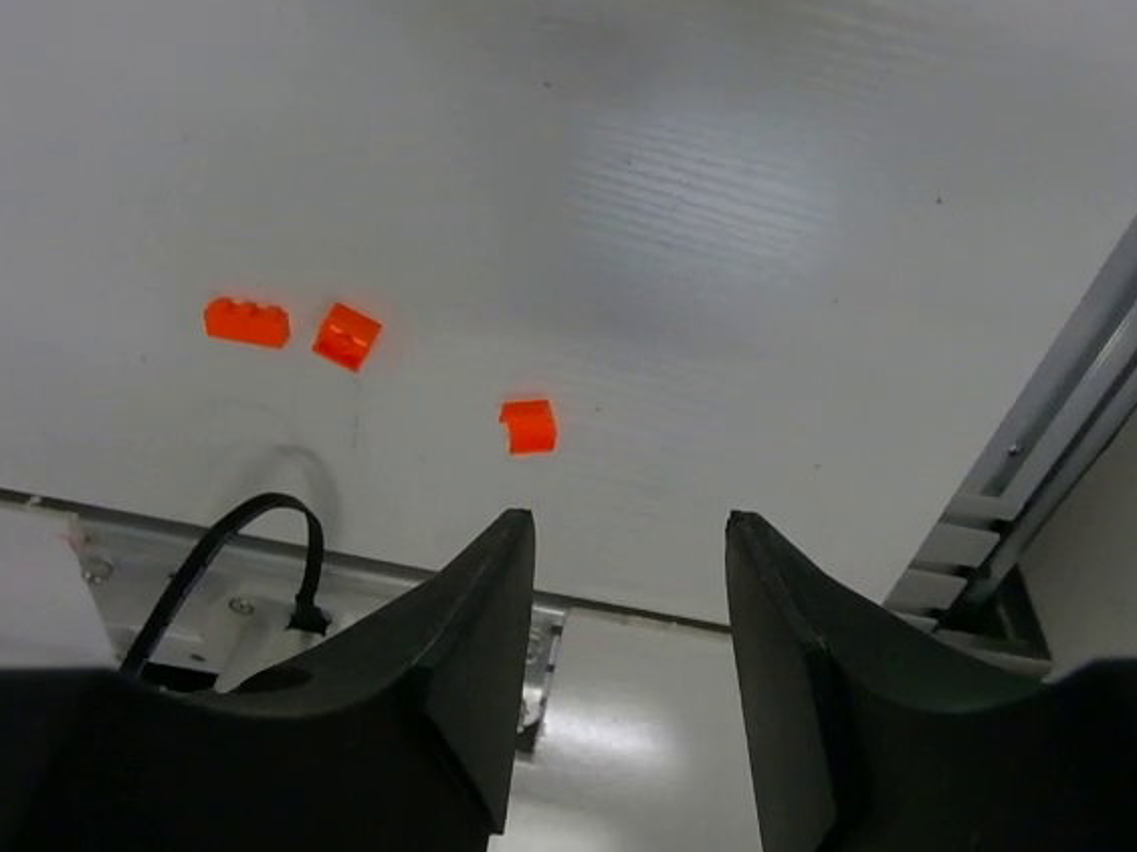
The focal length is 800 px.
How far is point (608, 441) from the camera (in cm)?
27.9
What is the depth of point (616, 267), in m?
0.235
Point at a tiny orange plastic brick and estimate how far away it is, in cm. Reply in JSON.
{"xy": [532, 420], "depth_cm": 26.8}
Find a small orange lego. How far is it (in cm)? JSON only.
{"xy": [348, 334], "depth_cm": 24.9}
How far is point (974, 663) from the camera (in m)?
0.077
